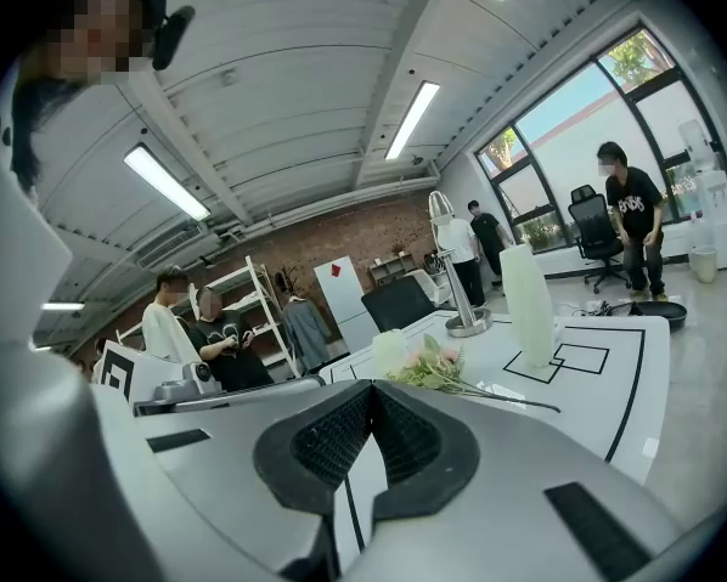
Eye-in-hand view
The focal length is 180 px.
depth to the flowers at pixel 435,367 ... 0.3 m
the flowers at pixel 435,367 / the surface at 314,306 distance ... 2.5 m
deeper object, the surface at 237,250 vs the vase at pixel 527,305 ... the surface at 237,250
